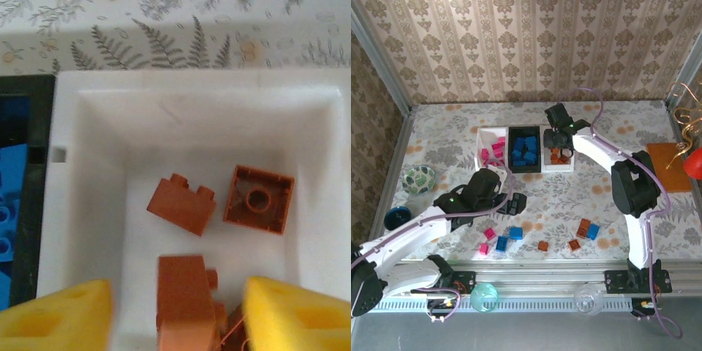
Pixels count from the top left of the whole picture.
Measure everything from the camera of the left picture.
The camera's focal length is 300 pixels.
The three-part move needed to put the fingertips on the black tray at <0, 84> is 75 millimetres left, 56 millimetres up and 61 millimetres forward.
